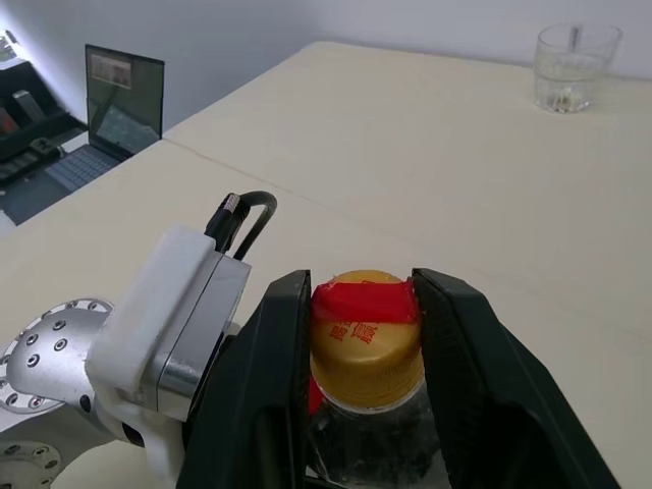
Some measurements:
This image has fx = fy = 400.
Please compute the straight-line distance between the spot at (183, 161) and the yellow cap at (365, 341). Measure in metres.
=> 0.525 m.
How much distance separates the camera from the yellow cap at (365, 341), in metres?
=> 0.089 m.
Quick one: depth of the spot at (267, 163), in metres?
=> 0.517 m.
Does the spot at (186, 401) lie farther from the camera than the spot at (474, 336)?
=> Yes.
